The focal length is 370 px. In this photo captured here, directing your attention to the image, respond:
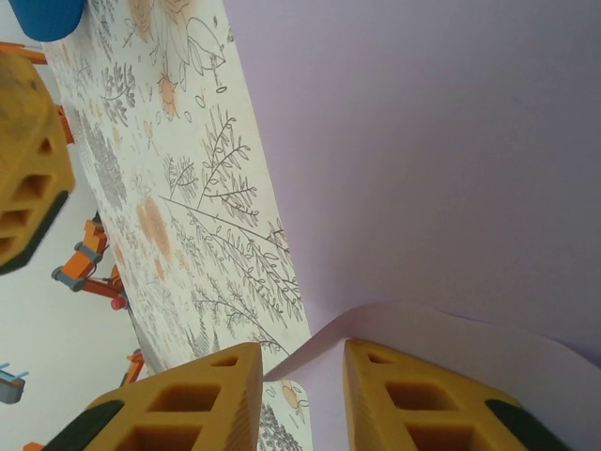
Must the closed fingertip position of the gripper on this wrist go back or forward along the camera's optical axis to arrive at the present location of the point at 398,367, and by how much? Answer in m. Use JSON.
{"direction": "back", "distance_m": 0.018}

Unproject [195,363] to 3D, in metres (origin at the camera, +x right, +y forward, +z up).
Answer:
(-0.023, 0.080, -0.030)

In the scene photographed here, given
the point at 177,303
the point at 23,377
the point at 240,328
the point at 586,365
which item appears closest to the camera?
the point at 586,365

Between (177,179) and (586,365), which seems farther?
(177,179)

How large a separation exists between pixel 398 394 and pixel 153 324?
421mm

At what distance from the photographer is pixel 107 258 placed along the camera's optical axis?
2.142 ft

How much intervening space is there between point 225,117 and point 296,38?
0.148 ft

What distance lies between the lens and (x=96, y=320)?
0.659 metres

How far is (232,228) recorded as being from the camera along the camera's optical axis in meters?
0.143

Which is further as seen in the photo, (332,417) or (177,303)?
(177,303)

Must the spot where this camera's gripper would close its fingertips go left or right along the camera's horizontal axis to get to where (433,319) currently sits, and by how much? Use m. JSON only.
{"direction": "right", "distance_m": 0.025}

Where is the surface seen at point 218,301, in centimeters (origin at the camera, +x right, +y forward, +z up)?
(-4.2, 18.9, -3.9)

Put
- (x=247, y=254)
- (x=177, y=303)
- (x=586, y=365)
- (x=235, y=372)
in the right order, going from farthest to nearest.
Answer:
(x=177, y=303), (x=247, y=254), (x=235, y=372), (x=586, y=365)

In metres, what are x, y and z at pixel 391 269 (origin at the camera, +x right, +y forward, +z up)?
(0.019, 0.077, -0.009)

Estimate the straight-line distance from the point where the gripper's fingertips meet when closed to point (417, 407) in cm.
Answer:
3.0

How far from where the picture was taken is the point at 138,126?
0.208m

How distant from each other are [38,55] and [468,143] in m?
0.634

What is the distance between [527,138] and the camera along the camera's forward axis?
4.9 cm

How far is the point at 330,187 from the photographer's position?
8.5 cm

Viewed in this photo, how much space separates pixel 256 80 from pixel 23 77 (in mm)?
55

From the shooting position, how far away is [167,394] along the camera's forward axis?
70 millimetres

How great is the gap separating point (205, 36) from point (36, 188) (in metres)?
0.067

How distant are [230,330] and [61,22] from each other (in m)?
0.212

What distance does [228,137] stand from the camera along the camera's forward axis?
4.76 inches

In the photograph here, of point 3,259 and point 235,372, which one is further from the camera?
point 3,259

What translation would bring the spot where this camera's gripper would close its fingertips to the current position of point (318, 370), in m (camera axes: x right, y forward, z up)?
(0.005, 0.025, -0.013)

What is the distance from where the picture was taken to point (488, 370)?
0.065 m
